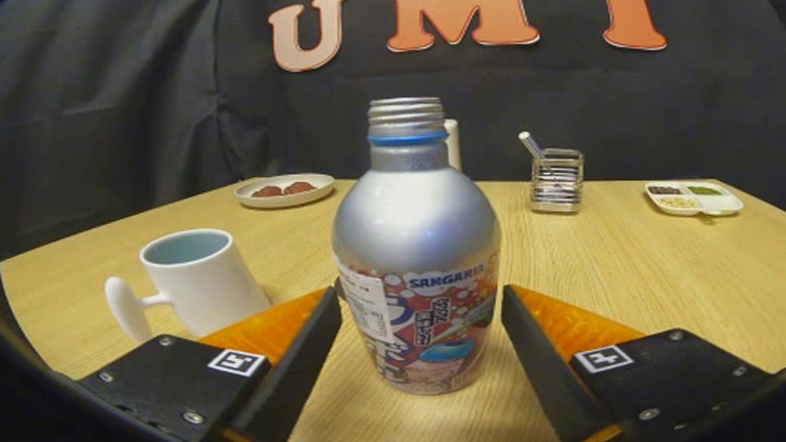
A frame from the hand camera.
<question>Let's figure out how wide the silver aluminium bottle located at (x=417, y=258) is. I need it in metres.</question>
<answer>0.066</answer>
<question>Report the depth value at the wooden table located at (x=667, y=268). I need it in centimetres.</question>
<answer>25.9</answer>
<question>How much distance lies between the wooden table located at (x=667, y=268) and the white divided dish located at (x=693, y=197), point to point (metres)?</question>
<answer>0.263</answer>
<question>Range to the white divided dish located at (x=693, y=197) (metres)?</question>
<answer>0.408</answer>
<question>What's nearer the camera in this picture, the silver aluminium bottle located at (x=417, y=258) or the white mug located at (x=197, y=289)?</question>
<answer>silver aluminium bottle</answer>
